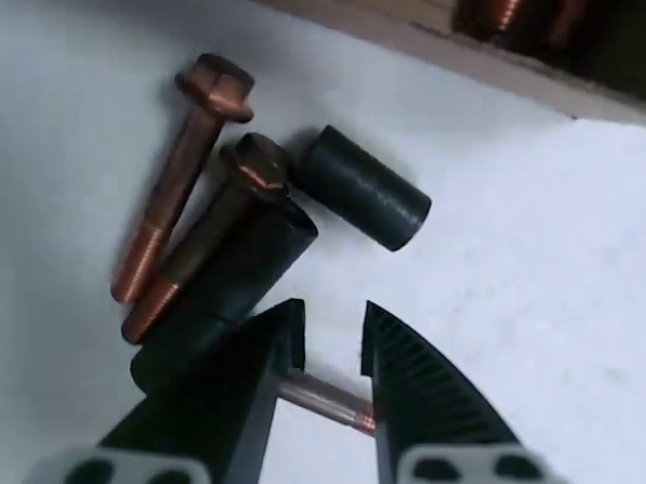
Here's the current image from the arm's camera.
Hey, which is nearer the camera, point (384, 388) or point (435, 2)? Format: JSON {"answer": "point (384, 388)"}
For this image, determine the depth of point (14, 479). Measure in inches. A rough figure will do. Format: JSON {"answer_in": 7}
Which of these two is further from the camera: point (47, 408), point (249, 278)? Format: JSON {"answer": "point (47, 408)"}
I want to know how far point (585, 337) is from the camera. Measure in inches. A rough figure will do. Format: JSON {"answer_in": 6}
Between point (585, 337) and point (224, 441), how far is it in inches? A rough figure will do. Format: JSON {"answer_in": 5}
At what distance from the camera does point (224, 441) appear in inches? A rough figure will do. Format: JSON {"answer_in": 3}
